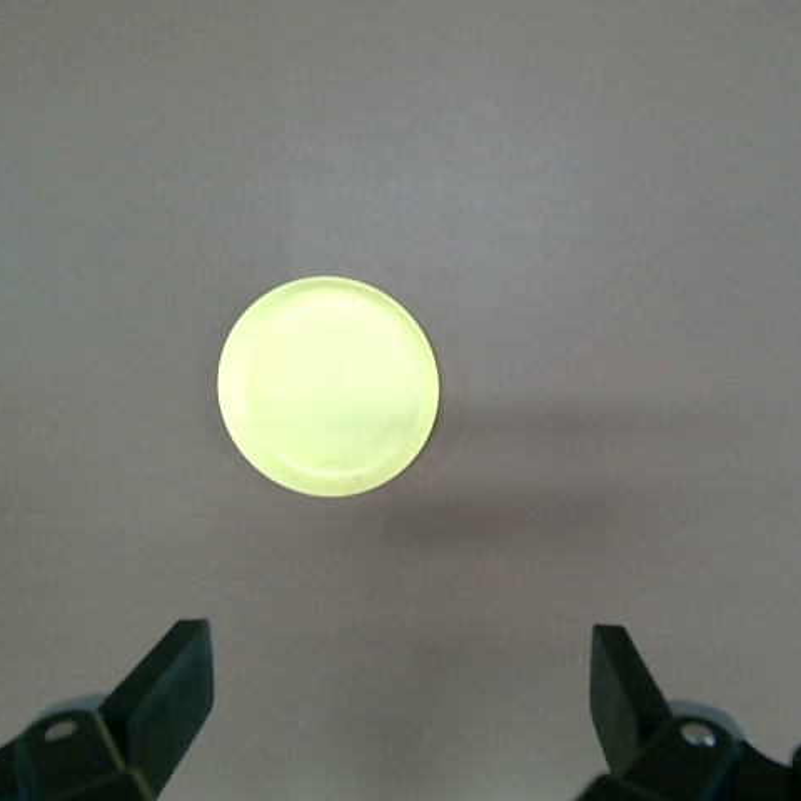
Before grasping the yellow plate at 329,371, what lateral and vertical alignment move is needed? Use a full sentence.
Lining the jaws up with the yellow plate at 329,371 requires a translation of 89 millimetres left and 41 millimetres up.
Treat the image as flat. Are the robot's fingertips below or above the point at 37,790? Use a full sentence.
The robot's fingertips appear above the point at 37,790 in the image.
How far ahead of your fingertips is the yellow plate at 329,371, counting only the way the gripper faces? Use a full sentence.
Depth-wise, along the approach, the yellow plate at 329,371 lies in front of the fingers by 401 millimetres.
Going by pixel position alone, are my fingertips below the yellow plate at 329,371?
Yes.
